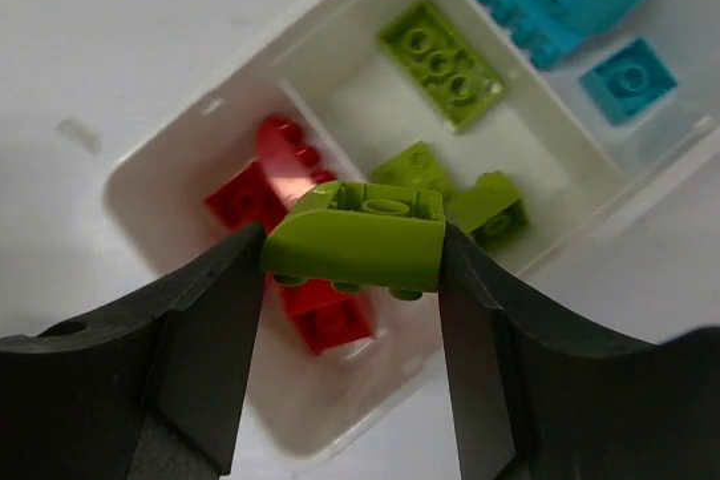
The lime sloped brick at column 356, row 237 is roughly 43 mm across.
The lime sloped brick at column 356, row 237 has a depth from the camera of 131 mm.
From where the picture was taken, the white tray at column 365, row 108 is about 288 mm away.
